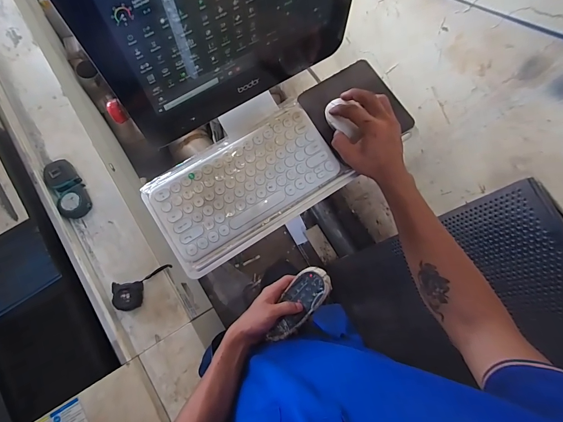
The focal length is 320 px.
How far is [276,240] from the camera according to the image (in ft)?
5.348

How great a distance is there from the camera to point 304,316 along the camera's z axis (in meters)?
0.545

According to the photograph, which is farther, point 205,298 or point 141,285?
point 205,298

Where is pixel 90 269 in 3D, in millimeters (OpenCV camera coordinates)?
(-476, 145, 735)

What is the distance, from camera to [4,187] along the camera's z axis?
69.6cm

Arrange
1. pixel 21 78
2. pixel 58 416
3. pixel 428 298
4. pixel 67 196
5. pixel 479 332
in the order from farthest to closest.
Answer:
1. pixel 21 78
2. pixel 67 196
3. pixel 58 416
4. pixel 428 298
5. pixel 479 332

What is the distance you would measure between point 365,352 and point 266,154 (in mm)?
319

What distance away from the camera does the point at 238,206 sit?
486 mm

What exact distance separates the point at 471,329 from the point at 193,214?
16.02 inches

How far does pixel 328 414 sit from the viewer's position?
324 mm

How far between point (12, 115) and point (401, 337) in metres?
1.444

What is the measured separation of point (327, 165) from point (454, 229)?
52.3 cm

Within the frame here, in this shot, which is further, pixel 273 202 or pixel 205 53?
pixel 273 202

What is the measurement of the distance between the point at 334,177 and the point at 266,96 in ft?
0.579

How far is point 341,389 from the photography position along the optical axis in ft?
1.328

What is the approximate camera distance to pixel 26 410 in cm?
66.4

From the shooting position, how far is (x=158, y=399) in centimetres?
69.1

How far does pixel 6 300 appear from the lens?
69.9 centimetres

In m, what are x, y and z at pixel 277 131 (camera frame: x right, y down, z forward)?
(-0.010, -0.128, 0.514)

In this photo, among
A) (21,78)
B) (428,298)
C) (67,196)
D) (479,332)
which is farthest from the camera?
(21,78)

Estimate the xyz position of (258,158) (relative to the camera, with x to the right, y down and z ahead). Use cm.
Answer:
(-4.0, -8.4, 50.2)

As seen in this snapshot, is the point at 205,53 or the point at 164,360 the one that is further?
the point at 164,360

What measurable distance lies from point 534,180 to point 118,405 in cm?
99.9
